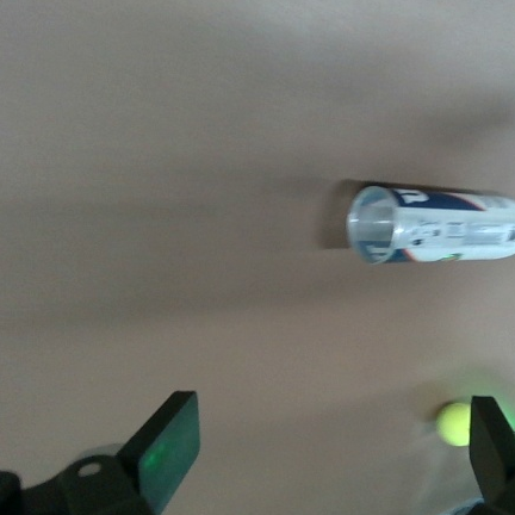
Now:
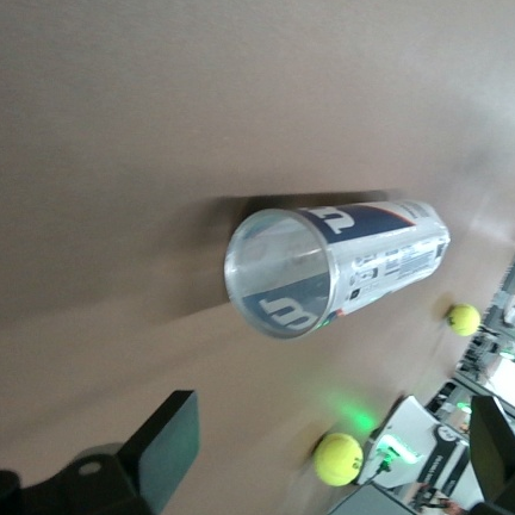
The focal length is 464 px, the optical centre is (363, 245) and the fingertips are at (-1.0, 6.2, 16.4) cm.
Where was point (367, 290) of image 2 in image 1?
[430, 243]
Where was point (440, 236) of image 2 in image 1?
out of view
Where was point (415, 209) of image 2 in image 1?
[495, 202]
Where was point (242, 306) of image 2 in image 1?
[356, 246]
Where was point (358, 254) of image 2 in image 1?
[421, 217]
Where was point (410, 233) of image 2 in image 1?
[478, 215]
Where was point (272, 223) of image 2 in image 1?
[377, 196]
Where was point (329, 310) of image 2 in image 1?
[394, 246]
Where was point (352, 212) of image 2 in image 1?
[431, 194]
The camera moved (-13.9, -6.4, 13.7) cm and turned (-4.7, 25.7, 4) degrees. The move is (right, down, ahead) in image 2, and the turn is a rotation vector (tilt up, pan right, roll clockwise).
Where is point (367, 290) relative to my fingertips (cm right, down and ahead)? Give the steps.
Match in image 1: (430, 243)
Lens distortion: small
Without the rotation = (430, 243) rotated by (4.7, -25.7, -4) degrees = (215, 206)
Shift in x = 215 - 367 = -152 px
Pixels from centre = 215 - 363 = -148 px
Depth = (focal length · move right - pixels from centre · move ahead) / shift = (464 · (-13.9) - (-148) · 13.7) / (-152) = (-6449.6 - (-2027.6)) / (-152) = -4422 / (-152) = 29.1 cm
Right of the camera = (x - centre x) · depth / focal length = (367 - 363) · 29.1 / 464 = 0.3 cm
Down from the camera = (y - centre y) · depth / focal length = (290 - 245) · 29.1 / 464 = 2.8 cm
From the fingertips = (right, down, depth) - fingertips = (0.3, 2.8, 29.1) - (-1.0, 6.2, 16.4) = (1.3, -3.4, 12.7) cm
Between the fingers? no
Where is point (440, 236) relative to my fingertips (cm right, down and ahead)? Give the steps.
Match in image 1: out of view, so can't triangulate
Depth by eye ≈ 39.8 cm
Right of the camera = (x - centre x) · depth / focal length = (440 - 363) · 39.8 / 464 = 6.6 cm
Down from the camera = (y - centre y) · depth / focal length = (236 - 245) · 39.8 / 464 = -0.8 cm
From the fingertips = (right, down, depth) - fingertips = (6.6, -0.8, 39.8) - (-1.0, 6.2, 16.4) = (7.6, -7.0, 23.4) cm
Between the fingers? no
